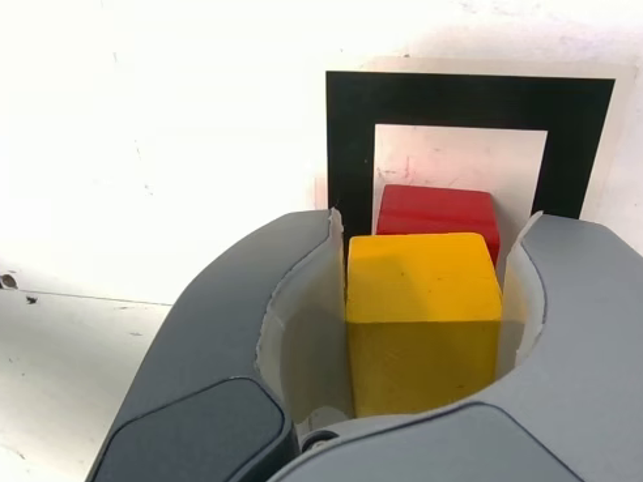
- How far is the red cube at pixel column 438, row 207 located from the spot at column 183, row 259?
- Estimated: 118 millimetres.
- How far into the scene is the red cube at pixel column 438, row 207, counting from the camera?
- Somewhere near 182 millimetres.
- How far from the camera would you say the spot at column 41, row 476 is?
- 344 millimetres or so.
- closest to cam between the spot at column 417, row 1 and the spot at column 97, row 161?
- It looks like the spot at column 417, row 1 is nearer.
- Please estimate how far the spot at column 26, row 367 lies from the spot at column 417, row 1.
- About 277 millimetres.
